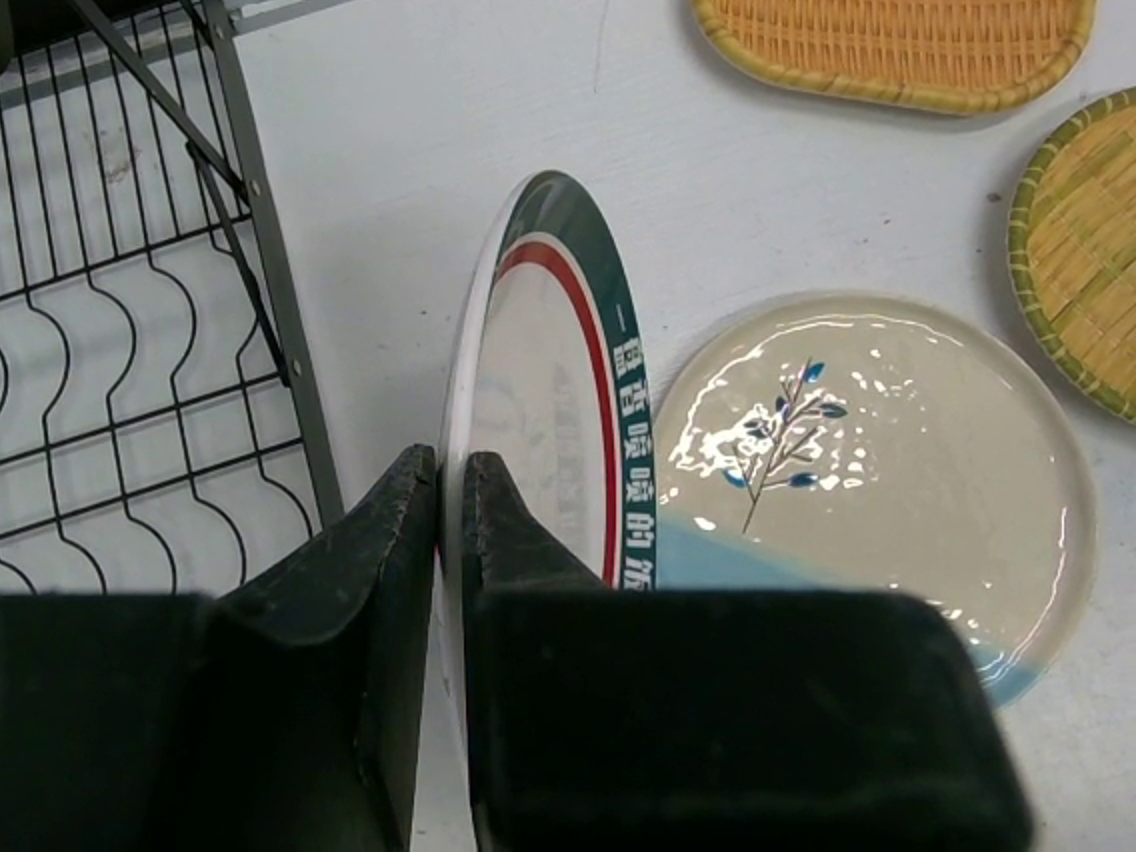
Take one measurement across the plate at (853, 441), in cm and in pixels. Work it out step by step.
Actual size: about 20.7 cm
Edge pixels: (663, 402), (1095, 548)
Size in pixels = sqrt((1095 - 663)^2 + (548 - 402)^2) = 456 px
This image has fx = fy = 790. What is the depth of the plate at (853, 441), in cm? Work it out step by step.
Depth = focal length * actual size / size in pixels = 790 * 20.7 / 456 = 35.9 cm
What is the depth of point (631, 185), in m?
0.414
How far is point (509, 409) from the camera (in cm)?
23.6
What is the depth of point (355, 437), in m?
0.402
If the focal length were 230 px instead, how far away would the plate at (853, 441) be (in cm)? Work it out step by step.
Depth = focal length * actual size / size in pixels = 230 * 20.7 / 456 = 10.4 cm
